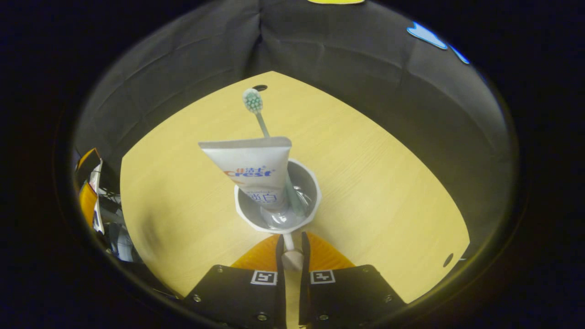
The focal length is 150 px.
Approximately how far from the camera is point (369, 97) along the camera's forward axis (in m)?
0.341

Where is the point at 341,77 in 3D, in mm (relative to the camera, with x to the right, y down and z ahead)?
(155, -331, 371)

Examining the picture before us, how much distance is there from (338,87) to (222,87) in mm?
652

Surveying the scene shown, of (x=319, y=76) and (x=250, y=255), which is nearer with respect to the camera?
(x=250, y=255)

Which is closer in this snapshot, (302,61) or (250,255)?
(250,255)

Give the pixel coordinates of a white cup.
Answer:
[311,207]

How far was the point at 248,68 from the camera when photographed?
1.723 ft

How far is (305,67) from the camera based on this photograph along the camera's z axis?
1.477 ft

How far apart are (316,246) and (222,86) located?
3.017 feet

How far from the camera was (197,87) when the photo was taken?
2.220ft

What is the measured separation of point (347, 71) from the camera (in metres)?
0.335

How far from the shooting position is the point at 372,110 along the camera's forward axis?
364mm

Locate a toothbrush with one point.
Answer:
(252,101)

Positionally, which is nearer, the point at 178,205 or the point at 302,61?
the point at 178,205

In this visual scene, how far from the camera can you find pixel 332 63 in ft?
1.155

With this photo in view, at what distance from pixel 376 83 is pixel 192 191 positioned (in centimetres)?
53.4

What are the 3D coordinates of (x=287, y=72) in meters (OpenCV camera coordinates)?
(-0.025, -0.462, 0.500)

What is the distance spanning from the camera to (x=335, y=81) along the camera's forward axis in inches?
15.71

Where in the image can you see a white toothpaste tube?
[252, 167]

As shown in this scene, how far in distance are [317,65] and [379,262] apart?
65.9cm
